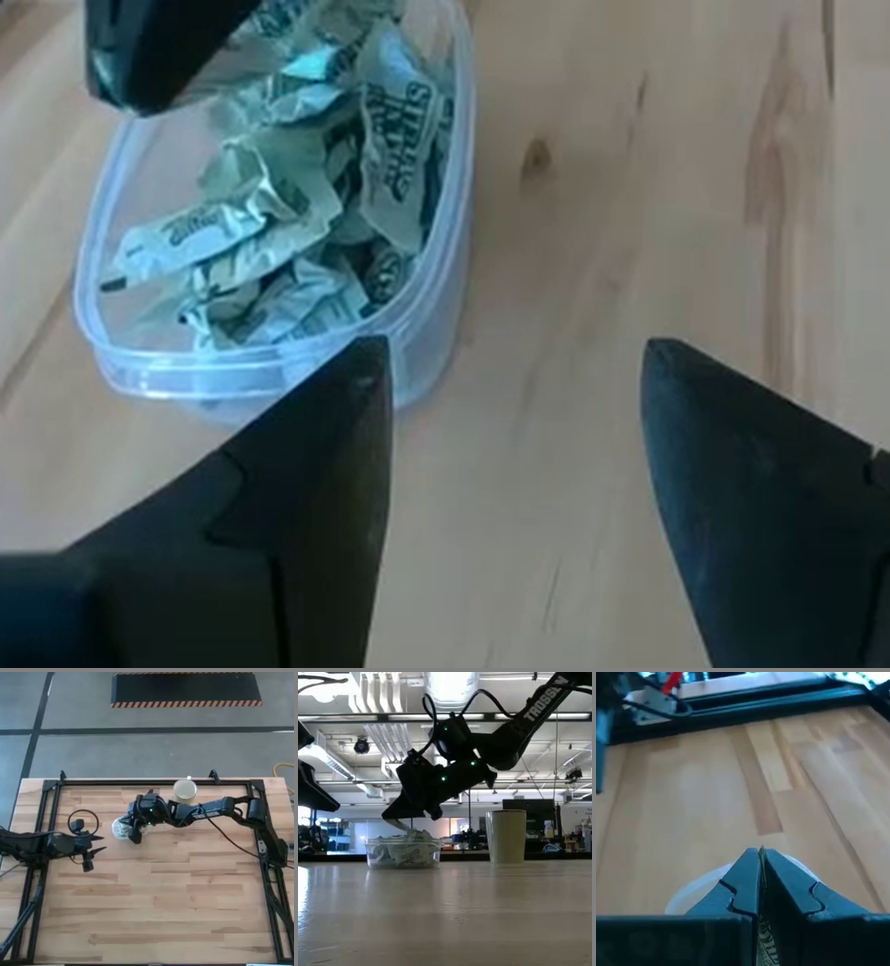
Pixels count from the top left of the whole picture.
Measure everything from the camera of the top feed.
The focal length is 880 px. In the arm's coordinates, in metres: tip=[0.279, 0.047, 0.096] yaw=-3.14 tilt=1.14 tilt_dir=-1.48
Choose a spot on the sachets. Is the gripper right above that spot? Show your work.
Sachets: pixel (291, 160)
Going straight down, the gripper lands at: (580, 647)
Gap right in the image: about -0.057 m
Gap up in the image: about 0.104 m
Image right, in the arm's axes = (cos(yaw), sin(yaw)) = (cos(-3.14), sin(-3.14)) = (-1.000, -0.002)
Image up, in the arm's axes = (-sin(yaw), cos(yaw)) = (0.002, -1.000)
Move = gap right * image right + gap up * image up = -0.057 * (-1.000, -0.002) + 0.104 * (0.002, -1.000) = (0.057, -0.104) m
Target = tip + move = (0.279, 0.047) + (0.057, -0.104) = (0.336, -0.057) m
Distance to move = sqrt(0.057^2 + (-0.104)^2) = 0.119 m
Lined up (within 0.02 m)? 0.119 >= 0.02, so no
